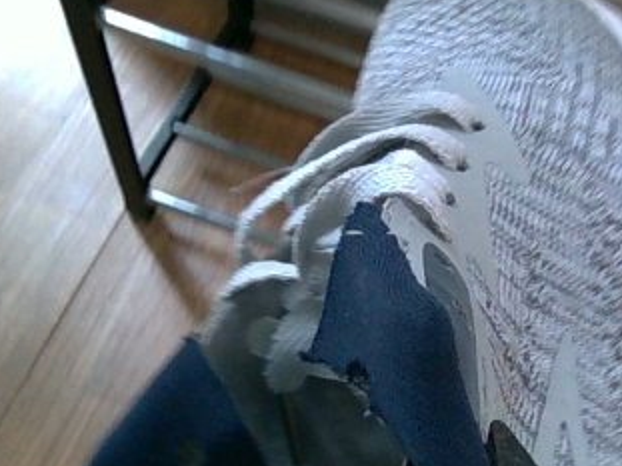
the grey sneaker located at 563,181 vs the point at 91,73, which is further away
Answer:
point at 91,73
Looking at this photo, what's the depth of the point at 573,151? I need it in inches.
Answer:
6.1
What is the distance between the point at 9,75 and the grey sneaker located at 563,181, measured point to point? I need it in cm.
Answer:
61.0
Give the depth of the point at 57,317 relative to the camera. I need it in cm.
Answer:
56.5
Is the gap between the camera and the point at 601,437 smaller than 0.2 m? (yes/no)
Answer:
Yes.
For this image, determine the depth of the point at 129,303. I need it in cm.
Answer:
57.2
